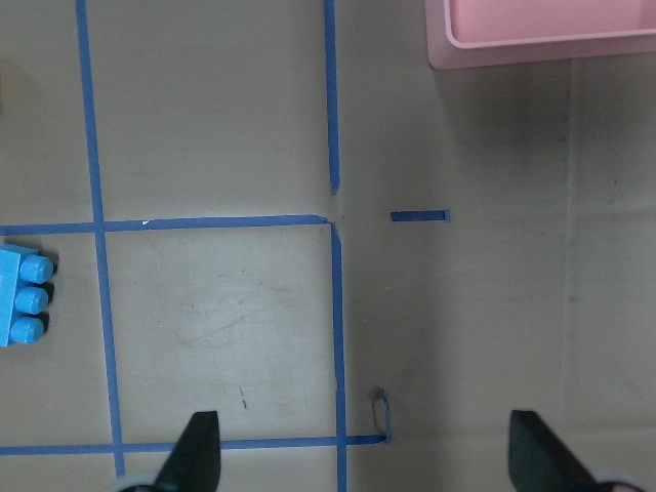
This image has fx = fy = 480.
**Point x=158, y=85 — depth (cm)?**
46.7 cm

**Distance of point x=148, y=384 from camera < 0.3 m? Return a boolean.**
false

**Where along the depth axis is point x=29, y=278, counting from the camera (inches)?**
18.2 in

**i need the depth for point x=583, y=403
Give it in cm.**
50.9 cm

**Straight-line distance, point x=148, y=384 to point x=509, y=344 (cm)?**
38.4 cm

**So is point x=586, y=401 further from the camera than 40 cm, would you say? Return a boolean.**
true

